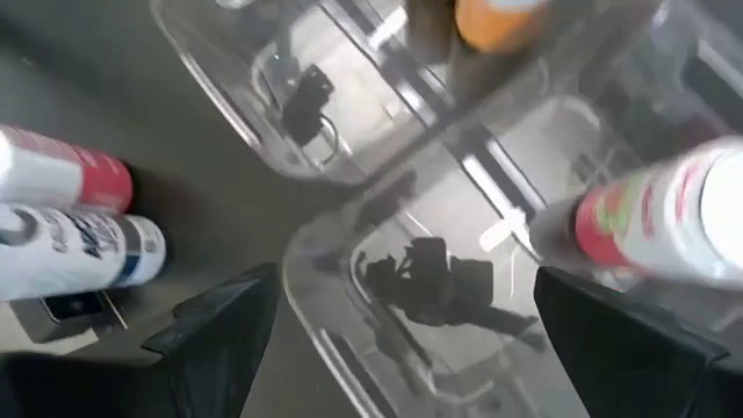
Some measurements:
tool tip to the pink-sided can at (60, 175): 11 inches
